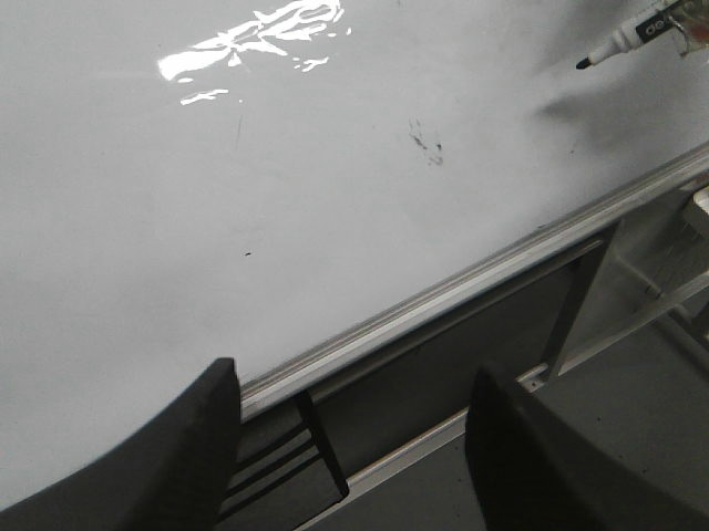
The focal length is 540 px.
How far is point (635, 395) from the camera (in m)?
1.148
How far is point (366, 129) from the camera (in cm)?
28.5
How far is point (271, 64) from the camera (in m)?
0.259
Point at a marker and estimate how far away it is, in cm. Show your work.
Location: (646, 27)
Edge pixels: (624, 23), (638, 46)
Span in pixels = sqrt((638 - 624)^2 + (46 - 23)^2) = 27 px
True span: about 1.3 cm
Depth = focal length * true span / span in pixels = 540 * 1.3 / 27 = 26.0 cm
